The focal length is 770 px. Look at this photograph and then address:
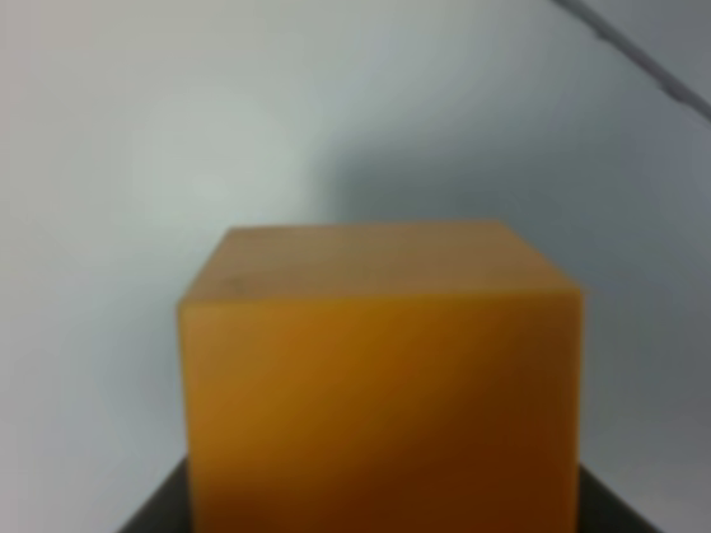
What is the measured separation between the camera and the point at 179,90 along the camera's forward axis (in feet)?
0.50

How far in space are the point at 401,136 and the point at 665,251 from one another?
0.06 meters

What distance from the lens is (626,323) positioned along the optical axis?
159 millimetres

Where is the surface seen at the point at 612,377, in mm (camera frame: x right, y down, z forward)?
(53, 23, 162)

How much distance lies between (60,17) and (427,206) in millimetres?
81

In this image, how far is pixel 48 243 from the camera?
0.16 meters

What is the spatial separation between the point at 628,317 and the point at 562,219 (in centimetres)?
2.4

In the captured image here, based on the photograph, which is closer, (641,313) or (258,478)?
(258,478)

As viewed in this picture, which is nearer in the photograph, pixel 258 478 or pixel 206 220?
pixel 258 478

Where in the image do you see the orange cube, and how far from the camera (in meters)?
[379, 401], 0.089 meters

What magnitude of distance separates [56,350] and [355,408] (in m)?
0.10

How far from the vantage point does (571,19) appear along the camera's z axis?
5.76 inches

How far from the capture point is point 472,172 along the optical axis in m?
0.15

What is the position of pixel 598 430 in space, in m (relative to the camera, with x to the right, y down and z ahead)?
(0.052, 0.035, 0.167)

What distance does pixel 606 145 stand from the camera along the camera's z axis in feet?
0.50

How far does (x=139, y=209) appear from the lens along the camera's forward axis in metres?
0.16

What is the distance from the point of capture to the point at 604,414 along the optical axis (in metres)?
0.17
